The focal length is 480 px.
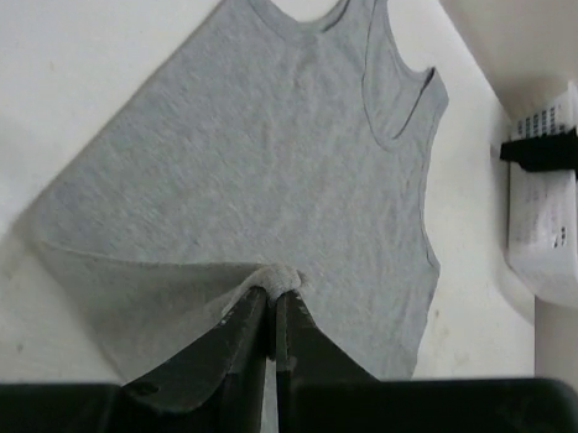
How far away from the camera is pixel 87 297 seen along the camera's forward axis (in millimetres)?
247

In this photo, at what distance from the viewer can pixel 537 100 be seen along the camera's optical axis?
0.815 metres

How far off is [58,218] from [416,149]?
1.372 feet

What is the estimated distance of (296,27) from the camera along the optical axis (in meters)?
0.419

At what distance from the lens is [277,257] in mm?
363

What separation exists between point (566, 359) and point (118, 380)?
0.818m

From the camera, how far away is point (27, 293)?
0.228m

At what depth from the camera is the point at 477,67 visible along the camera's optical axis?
760 millimetres

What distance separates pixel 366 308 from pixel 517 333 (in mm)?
442

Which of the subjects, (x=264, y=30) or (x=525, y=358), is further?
(x=525, y=358)

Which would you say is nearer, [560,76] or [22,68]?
[22,68]

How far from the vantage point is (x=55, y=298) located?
237mm

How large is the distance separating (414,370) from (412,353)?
1.8cm

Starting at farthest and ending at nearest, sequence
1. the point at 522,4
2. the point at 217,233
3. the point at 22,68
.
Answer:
1. the point at 522,4
2. the point at 217,233
3. the point at 22,68

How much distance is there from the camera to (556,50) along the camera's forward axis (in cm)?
74.7

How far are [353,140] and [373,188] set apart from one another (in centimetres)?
5.2

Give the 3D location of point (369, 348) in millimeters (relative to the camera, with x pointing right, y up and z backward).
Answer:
(74, -121, -437)

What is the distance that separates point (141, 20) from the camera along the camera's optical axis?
11.87 inches

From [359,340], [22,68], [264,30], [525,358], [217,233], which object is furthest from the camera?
[525,358]

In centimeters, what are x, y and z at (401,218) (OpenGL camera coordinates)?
(11.9, -0.2, -51.3)

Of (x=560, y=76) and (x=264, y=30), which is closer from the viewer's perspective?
(x=264, y=30)

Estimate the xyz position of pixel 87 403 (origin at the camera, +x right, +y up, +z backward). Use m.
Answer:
(-0.014, -0.013, -0.032)

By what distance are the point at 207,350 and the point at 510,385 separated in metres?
0.069
